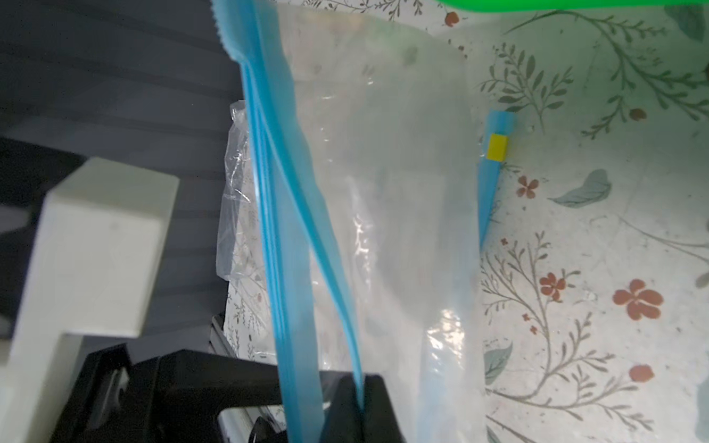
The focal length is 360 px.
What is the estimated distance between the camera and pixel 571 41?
17.1 cm

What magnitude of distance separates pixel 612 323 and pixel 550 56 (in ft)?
0.41

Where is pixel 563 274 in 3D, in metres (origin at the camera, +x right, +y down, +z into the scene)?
(0.105, 0.024, 0.178)

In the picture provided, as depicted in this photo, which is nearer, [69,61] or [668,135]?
[668,135]

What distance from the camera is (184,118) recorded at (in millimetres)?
487

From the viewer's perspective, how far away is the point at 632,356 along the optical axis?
157 mm

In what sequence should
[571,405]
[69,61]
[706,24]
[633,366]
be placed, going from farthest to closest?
[69,61]
[571,405]
[633,366]
[706,24]

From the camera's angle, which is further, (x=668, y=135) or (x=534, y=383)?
(x=534, y=383)

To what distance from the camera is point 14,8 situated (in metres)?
0.36

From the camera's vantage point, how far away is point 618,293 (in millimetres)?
161

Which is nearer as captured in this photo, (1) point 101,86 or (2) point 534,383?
(2) point 534,383

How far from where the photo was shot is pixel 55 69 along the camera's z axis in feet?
1.30

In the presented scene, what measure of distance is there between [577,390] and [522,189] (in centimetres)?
9.5

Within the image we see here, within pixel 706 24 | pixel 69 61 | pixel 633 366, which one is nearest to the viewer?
pixel 706 24

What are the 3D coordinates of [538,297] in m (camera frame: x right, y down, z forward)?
(0.097, 0.036, 0.189)

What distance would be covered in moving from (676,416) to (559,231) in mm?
81

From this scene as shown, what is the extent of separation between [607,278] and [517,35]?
0.422 feet

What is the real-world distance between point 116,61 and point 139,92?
0.128ft

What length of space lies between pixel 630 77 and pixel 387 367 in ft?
0.53

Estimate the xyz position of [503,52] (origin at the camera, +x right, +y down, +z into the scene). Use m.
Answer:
(0.087, -0.093, 0.199)

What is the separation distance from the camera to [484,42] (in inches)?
8.19

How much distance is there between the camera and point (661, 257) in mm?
148

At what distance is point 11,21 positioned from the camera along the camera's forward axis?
14.42 inches
